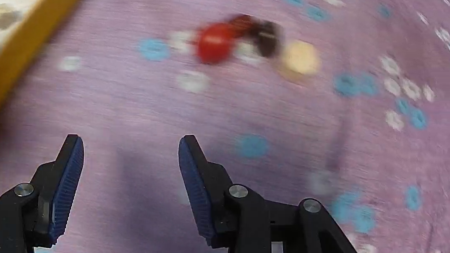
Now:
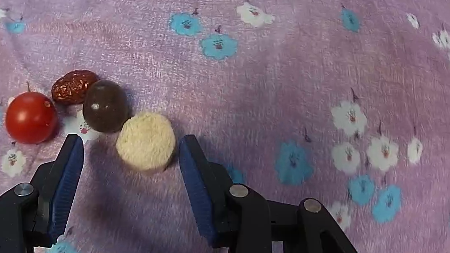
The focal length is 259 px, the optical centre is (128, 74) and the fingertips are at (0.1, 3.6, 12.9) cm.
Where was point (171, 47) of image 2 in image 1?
[290, 10]
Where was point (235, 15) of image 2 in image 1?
out of view
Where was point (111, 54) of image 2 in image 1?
[254, 9]
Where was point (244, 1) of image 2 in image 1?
out of view
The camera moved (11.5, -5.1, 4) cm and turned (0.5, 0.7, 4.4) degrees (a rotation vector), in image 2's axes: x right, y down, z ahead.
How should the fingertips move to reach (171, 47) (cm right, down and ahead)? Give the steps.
In image 1: (290, 10)
Lens distortion: too large to triangulate
Estimated depth ≈ 16.1 cm
Right of the camera = (x - centre x) × depth / focal length = (171 - 128) × 16.1 / 259 = 2.7 cm
Down from the camera = (y - centre y) × depth / focal length = (47 - 74) × 16.1 / 259 = -1.7 cm
Offset = (right, down, depth) - fingertips = (2.7, -1.7, 16.1) - (0.1, 3.6, 12.9) = (2.6, -5.3, 3.2) cm
Between the fingers? no
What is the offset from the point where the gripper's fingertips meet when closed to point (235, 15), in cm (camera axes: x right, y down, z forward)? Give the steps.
In image 1: out of view, so can't triangulate
Estimated depth ≈ 16.4 cm
Right of the camera ≈ 7.4 cm
Down from the camera ≈ -4.1 cm
Offset = (right, down, depth) - fingertips = (7.4, -4.1, 16.4) - (0.1, 3.6, 12.9) = (7.3, -7.7, 3.5) cm
Between the fingers? no
